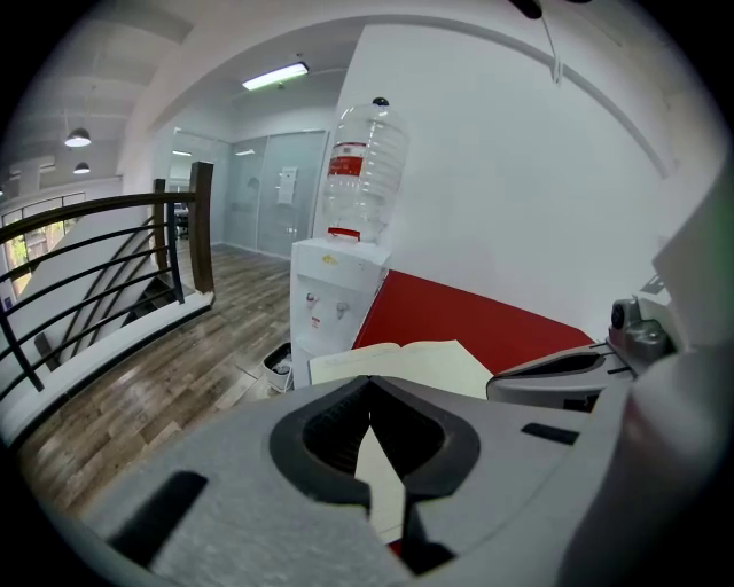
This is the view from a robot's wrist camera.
(1) Can you tell if the notebook at pixel (401,361) is more than 20 cm away from the camera?
Solution: yes
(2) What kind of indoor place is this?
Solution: Office
(3) Say the depth of pixel (470,284).
Solution: 70.3 cm
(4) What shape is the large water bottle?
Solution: roughly cylindrical
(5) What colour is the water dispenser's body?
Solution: White
(6) From where the camera sits, does pixel (489,370) lie nearer than pixel (262,242)?
Solution: yes
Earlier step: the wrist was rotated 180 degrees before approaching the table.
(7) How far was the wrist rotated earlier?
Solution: 180 degrees
